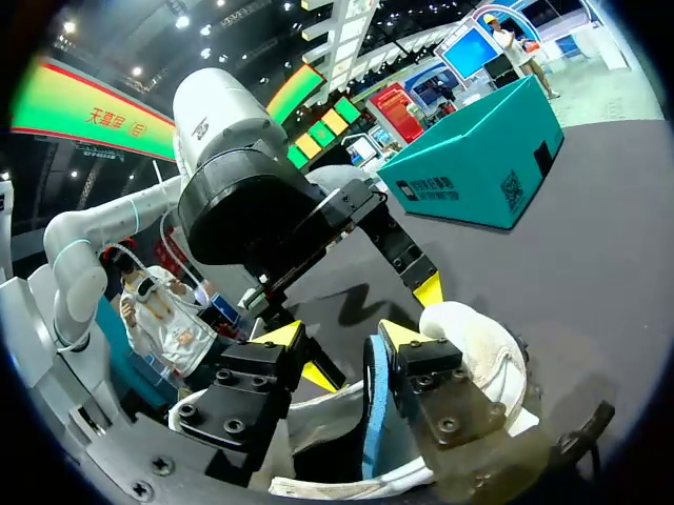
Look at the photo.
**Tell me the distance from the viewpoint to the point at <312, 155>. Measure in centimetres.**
712.7 centimetres.

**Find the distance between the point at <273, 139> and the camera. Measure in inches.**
6.8 inches.

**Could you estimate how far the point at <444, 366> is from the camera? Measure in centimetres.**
6.7 centimetres.

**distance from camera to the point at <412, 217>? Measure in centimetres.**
53.8 centimetres.

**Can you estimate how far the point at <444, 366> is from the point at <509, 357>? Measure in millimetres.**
35 millimetres.

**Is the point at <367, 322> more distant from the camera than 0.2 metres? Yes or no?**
Yes.

